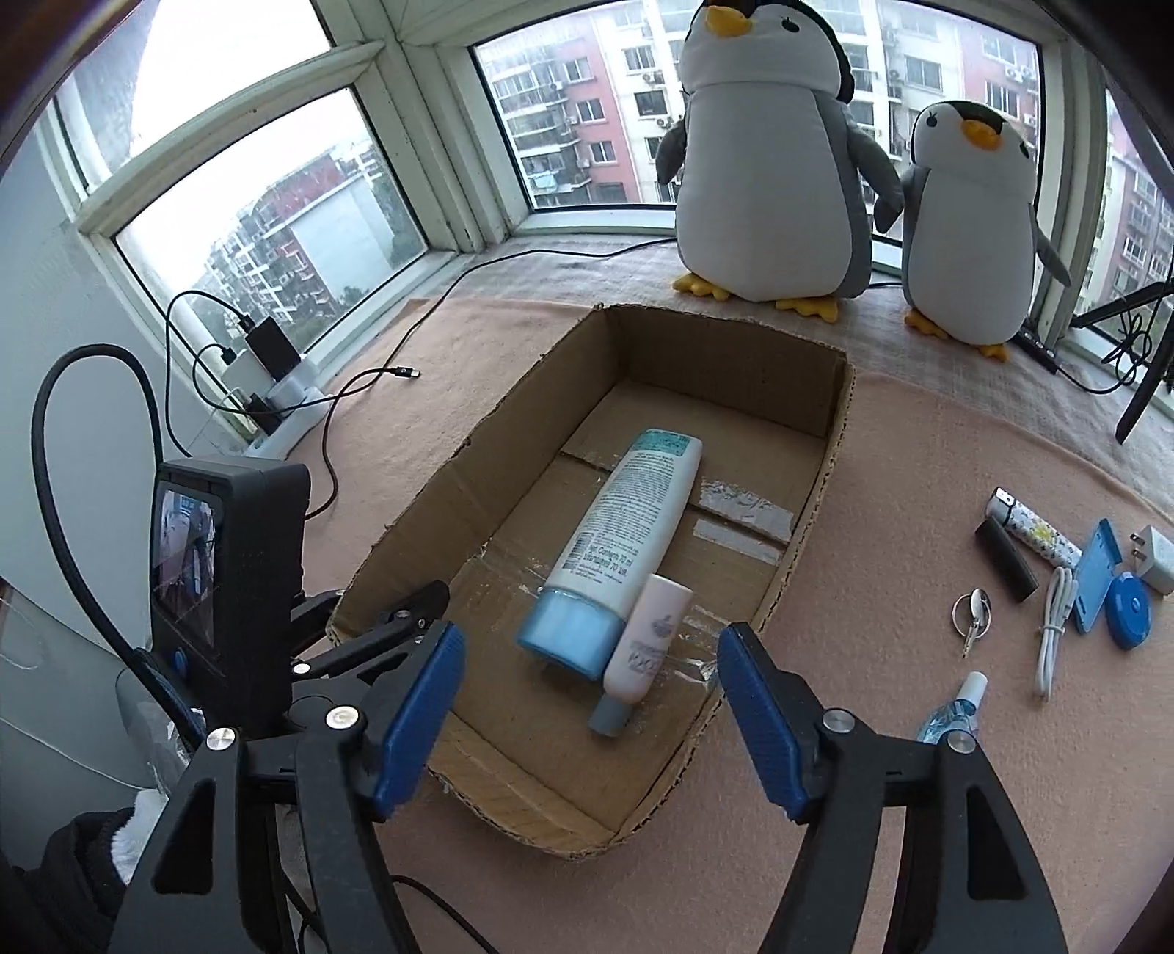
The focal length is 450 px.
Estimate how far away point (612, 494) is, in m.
0.228
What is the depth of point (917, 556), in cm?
19.7
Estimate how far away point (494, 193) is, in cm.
50.7
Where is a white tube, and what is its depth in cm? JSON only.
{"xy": [593, 588], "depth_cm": 19.8}
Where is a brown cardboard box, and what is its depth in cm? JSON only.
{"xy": [764, 395], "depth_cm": 25.6}
